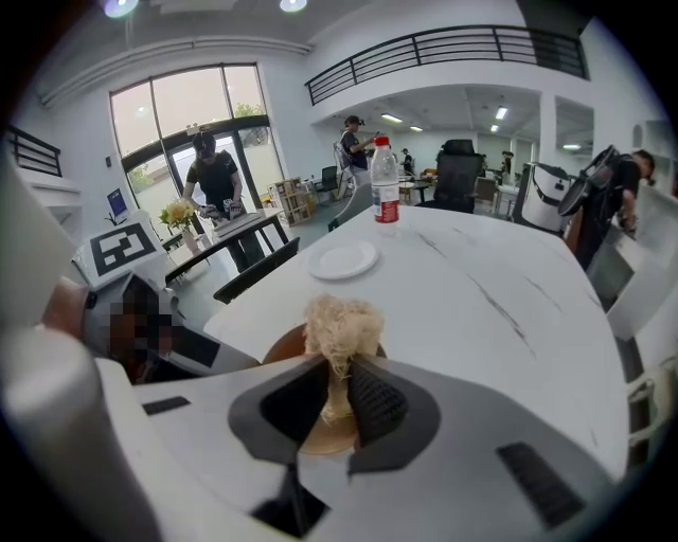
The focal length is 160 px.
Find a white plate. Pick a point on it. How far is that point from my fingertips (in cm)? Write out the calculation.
Where the fingertips would meet: pixel (331, 349), depth ≈ 10.7 cm
White plate: pixel (337, 260), depth ≈ 33.3 cm
Ahead = object depth - fingertip depth = 33.3 - 10.7 = 22.6 cm
Right of the fingertips ≈ -0.2 cm
Down from the fingertips ≈ -8.1 cm
Total distance = √(ahead² + right² + down²) = √(22.6² + (-0.2)² + (-8.1)²) = 24.0 cm
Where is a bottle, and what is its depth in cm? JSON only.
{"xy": [385, 166], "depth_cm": 29.3}
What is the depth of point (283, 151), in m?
3.23
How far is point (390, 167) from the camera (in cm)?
29.3
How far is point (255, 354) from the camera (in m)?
0.19
